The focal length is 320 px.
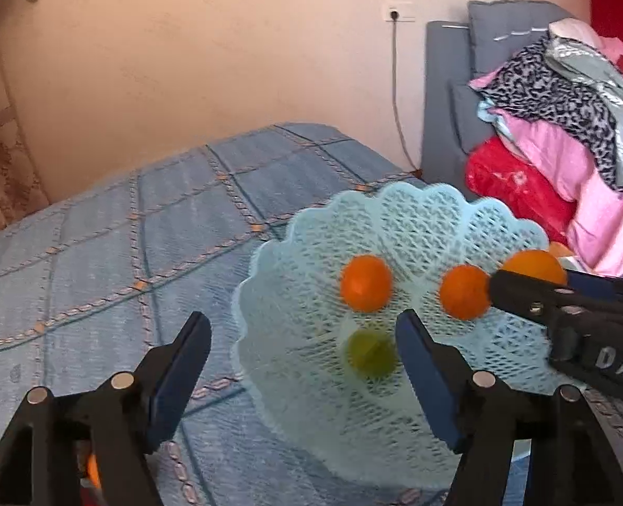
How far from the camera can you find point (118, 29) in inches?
27.13

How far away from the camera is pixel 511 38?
101.7 centimetres

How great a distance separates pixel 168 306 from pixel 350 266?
0.154 m

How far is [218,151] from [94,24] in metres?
0.785

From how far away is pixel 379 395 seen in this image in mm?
179

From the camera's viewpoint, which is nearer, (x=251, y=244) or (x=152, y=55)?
(x=251, y=244)

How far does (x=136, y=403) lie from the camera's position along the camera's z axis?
0.222 feet

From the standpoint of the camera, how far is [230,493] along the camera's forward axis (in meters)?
0.145

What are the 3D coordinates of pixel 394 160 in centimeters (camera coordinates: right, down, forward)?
(41.6, -45.7, 151.9)

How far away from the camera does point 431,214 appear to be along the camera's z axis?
0.247m

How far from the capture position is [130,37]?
726 millimetres

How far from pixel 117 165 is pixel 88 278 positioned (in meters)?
0.885

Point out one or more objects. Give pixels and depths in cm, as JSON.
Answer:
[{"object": "green fruit", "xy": [370, 353], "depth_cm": 18.3}]

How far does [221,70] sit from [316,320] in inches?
40.46

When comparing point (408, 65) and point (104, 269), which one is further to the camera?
point (408, 65)

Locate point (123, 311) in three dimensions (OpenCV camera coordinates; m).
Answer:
(-0.165, 0.054, 0.246)

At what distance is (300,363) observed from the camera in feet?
0.583

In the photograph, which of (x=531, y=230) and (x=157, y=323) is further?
(x=157, y=323)
